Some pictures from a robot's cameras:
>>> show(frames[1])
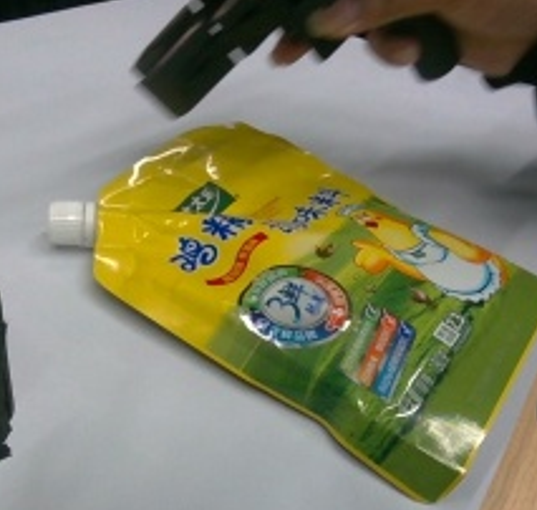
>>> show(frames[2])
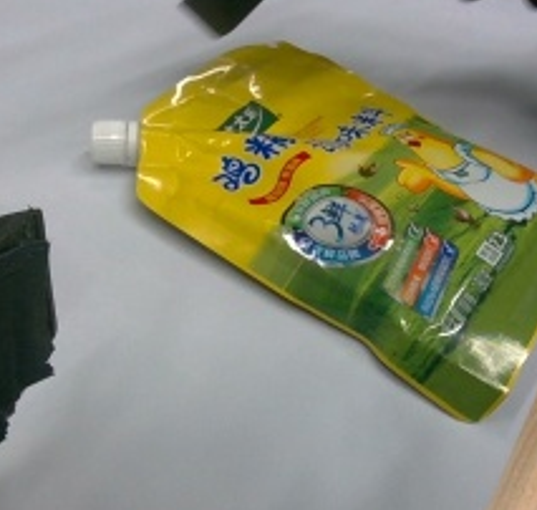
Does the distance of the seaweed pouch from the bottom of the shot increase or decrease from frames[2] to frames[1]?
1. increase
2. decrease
2
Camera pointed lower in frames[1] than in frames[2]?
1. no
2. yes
1
